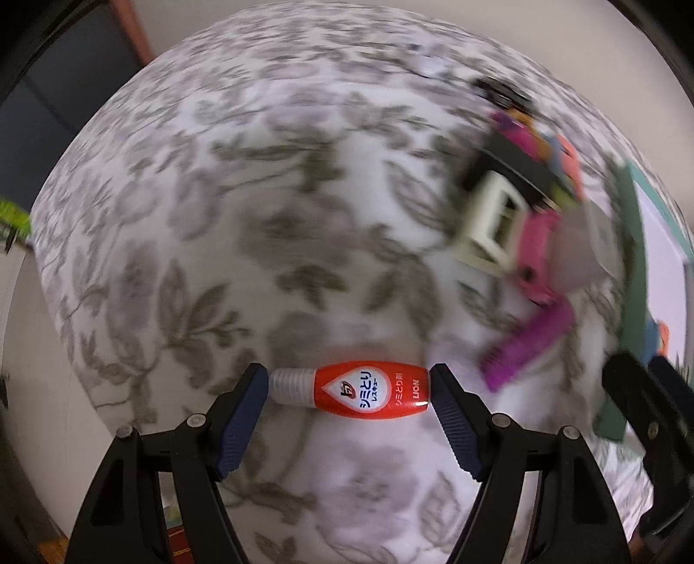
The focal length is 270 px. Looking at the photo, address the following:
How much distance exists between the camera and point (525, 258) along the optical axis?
0.387 feet

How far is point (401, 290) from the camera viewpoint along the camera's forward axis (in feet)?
0.462

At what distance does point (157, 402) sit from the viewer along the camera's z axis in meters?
0.129

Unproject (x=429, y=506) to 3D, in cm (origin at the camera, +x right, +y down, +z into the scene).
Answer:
(4.8, 11.9, 11.2)

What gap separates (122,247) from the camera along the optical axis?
154 mm

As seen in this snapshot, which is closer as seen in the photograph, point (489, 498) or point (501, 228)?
point (489, 498)

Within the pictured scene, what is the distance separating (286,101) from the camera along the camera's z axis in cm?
17.9

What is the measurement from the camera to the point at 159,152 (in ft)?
0.573

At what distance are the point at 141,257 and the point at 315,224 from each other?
0.132 meters

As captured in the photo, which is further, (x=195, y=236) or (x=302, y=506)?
(x=195, y=236)

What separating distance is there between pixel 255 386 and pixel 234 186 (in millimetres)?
134

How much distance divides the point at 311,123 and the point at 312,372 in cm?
17.5

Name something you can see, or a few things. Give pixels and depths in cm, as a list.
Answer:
- small red bottle (351,390): 10.8 cm
- flowered cloth (208,242): 15.0 cm

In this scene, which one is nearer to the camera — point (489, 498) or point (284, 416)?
point (489, 498)

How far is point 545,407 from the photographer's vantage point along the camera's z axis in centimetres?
12.2

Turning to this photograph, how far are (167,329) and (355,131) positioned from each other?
186mm

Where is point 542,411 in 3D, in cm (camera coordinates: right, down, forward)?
(12.3, 7.1, 12.2)

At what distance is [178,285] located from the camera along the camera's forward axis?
145 mm
